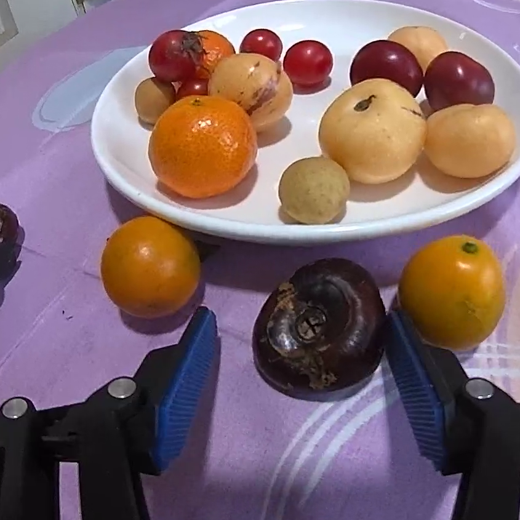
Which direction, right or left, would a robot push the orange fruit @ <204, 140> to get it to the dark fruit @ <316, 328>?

right

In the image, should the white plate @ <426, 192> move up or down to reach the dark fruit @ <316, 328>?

down

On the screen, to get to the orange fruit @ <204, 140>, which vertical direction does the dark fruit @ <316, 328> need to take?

up

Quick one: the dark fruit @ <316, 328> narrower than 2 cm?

no

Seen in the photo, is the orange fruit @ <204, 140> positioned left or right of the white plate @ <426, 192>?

left

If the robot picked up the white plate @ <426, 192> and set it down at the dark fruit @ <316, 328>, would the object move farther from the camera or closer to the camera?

closer

